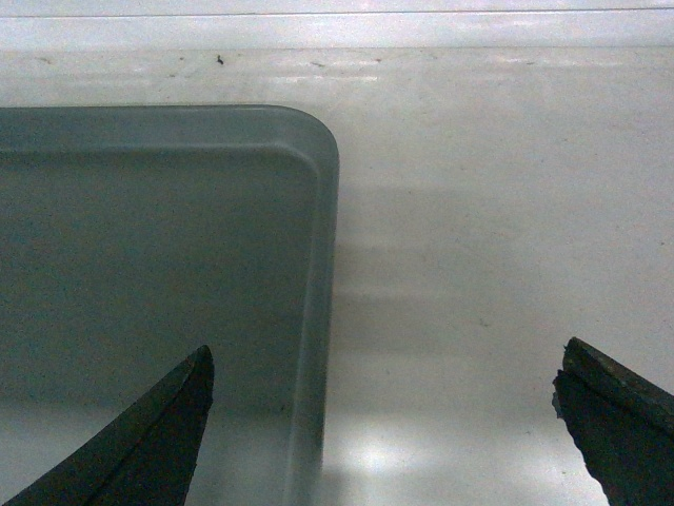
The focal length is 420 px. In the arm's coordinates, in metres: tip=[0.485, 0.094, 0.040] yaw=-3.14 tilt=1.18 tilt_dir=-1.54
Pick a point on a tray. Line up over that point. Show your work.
Tray: at (166, 231)
Spot straight below the gripper: (381, 399)
Offset right in the picture ≈ -0.082 m
Offset up in the picture ≈ 0.064 m
Picture right, in the arm's axes = (cos(yaw), sin(yaw)) = (cos(-3.14), sin(-3.14)) = (-1.000, -0.002)
Picture up, in the arm's axes = (-sin(yaw), cos(yaw)) = (0.002, -1.000)
Move = offset right × picture right + offset up × picture up = -0.082 × (-1.000, -0.002) + 0.064 × (0.002, -1.000) = (0.082, -0.064) m
New position = tip + move = (0.485, 0.094) + (0.082, -0.064) = (0.567, 0.030) m
Length of the move = √(0.082² + (-0.064)²) = 0.104 m
Lined up already (within 0.02 m)? 0.104 ≥ 0.02, so no
